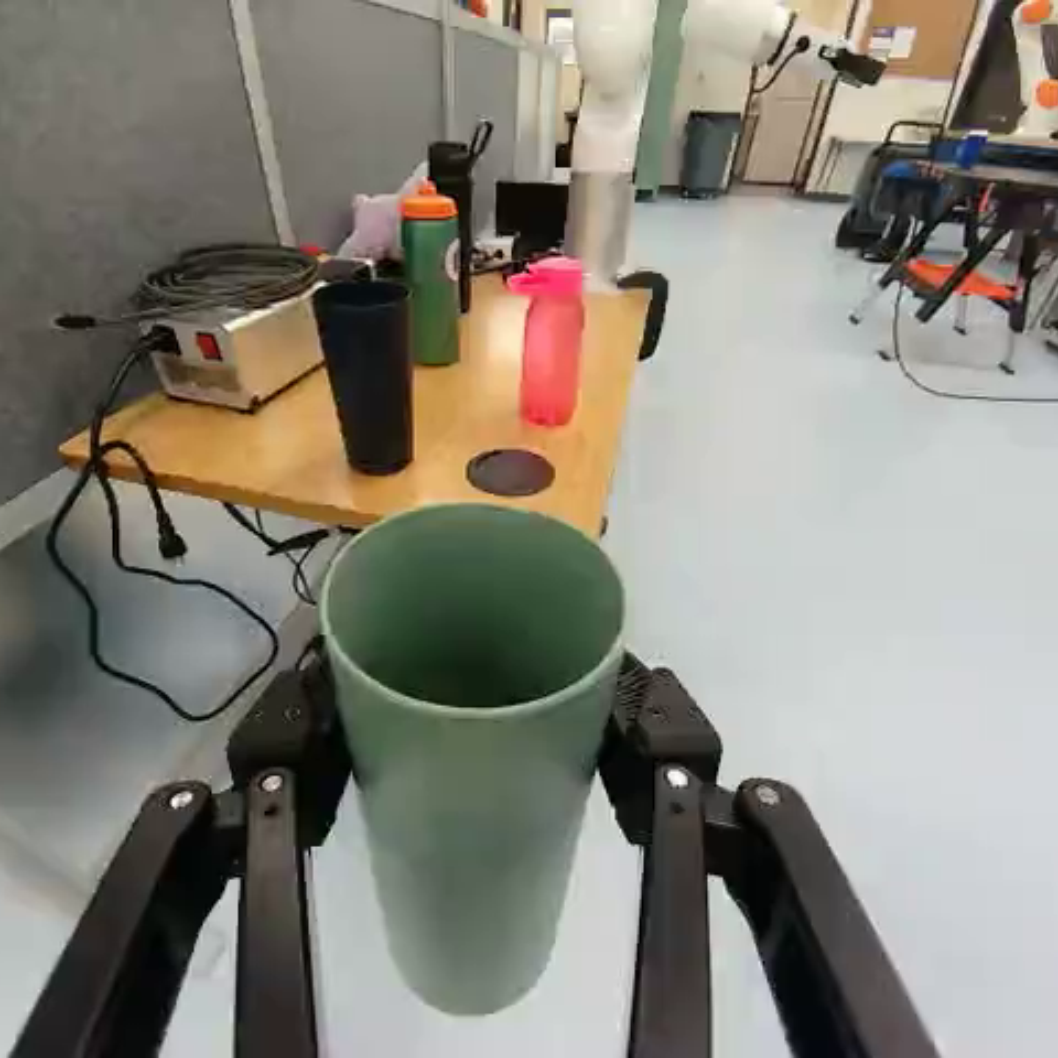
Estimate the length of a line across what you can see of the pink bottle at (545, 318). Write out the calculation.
True size ≈ 17.8 cm
Edge pixels: (545, 258), (545, 426)
Size in pixels = 426 − 258 = 168 px
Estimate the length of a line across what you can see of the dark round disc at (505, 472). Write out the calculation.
True size ≈ 9.2 cm
Edge pixels: (466, 472), (554, 472)
Size in pixels = 554 − 466 = 88 px
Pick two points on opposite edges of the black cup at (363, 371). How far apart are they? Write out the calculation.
True size ≈ 7.6 cm
Edge pixels: (327, 372), (410, 370)
Size in pixels = √((410 − 327)² + (372 − 370)²) = 83 px
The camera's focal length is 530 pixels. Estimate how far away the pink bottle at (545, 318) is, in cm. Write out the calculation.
Depth = focal length × true size / size in pixels = 530 × 17.8 / 168 = 56.2 cm
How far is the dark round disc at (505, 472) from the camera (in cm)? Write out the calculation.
Depth = focal length × true size / size in pixels = 530 × 9.2 / 88 = 55.4 cm
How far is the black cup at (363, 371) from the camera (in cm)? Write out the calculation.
Depth = focal length × true size / size in pixels = 530 × 7.6 / 83 = 48.5 cm
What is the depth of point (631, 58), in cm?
87.4
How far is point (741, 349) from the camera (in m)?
2.795
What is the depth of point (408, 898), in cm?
14.7
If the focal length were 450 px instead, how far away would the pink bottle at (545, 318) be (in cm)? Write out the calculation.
Depth = focal length × true size / size in pixels = 450 × 17.8 / 168 = 47.7 cm
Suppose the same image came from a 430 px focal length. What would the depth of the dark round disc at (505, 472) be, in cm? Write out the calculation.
Depth = focal length × true size / size in pixels = 430 × 9.2 / 88 = 45.0 cm
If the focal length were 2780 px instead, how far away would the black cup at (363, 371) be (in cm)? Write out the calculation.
Depth = focal length × true size / size in pixels = 2780 × 7.6 / 83 = 254.6 cm
